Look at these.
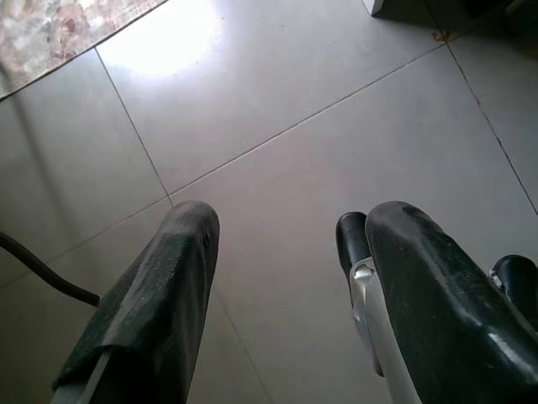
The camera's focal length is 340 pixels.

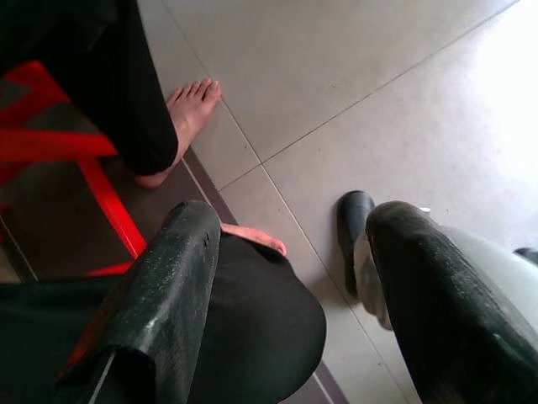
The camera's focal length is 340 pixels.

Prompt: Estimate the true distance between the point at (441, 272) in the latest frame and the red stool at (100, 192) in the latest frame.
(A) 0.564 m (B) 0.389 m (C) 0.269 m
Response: A

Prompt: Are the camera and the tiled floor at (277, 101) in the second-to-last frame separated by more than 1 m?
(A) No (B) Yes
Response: A

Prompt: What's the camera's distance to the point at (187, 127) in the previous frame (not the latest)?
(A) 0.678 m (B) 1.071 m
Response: A

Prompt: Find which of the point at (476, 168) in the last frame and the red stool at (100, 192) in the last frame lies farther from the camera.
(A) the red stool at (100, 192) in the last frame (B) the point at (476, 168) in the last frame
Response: B

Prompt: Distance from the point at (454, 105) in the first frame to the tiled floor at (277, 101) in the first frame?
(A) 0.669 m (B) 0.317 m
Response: B

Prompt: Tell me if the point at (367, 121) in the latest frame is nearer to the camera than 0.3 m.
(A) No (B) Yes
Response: A

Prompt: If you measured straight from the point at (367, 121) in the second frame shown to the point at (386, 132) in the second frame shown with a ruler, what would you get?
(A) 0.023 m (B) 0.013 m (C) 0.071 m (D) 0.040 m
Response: D

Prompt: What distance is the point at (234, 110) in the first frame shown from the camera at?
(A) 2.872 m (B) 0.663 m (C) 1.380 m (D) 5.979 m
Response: B

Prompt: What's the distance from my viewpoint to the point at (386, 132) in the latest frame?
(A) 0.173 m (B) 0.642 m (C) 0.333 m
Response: B

